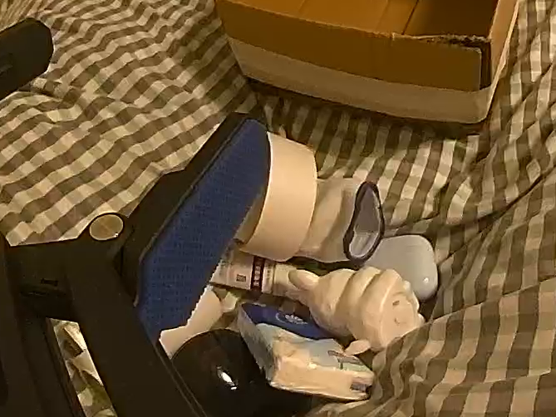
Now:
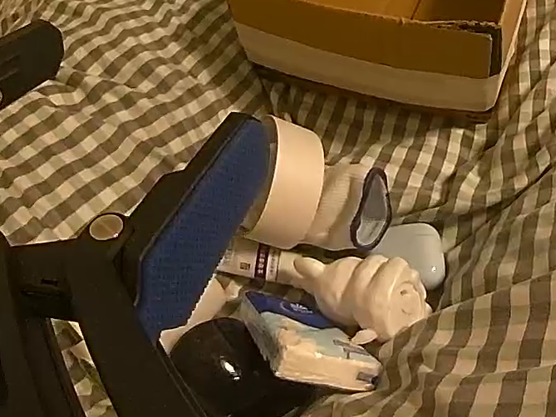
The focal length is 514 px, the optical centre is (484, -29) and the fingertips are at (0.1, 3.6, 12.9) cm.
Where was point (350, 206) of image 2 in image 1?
[343, 218]
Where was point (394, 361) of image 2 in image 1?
[387, 371]
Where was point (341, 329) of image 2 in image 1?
[336, 339]
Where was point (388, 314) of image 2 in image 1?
[381, 325]
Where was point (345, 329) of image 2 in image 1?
[339, 339]
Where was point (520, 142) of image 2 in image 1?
[511, 154]
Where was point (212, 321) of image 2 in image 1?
[209, 332]
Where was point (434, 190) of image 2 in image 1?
[426, 202]
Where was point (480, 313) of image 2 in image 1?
[470, 324]
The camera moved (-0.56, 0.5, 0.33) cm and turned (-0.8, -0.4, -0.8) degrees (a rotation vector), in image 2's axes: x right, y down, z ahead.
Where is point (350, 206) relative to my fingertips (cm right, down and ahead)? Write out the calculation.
Match in image 1: (343, 218)
Lens distortion: too large to triangulate
Depth: about 25.9 cm
Right of the camera: about -7.5 cm
Down from the camera: about 13.2 cm
Offset = (right, down, depth) - fingertips = (-7.5, 13.2, 25.9) - (0.1, 3.6, 12.9) = (-7.6, 9.6, 13.0) cm
Would closing now pinch that exact spot? no
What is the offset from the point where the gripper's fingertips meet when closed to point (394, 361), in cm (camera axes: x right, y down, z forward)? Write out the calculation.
Match in image 1: (387, 371)
Lens distortion: too large to triangulate
Depth: about 18.7 cm
Right of the camera: about -4.2 cm
Down from the camera: about 18.4 cm
Offset = (right, down, depth) - fingertips = (-4.2, 18.4, 18.7) - (0.1, 3.6, 12.9) = (-4.3, 14.8, 5.8) cm
Would closing now pinch that exact spot? no
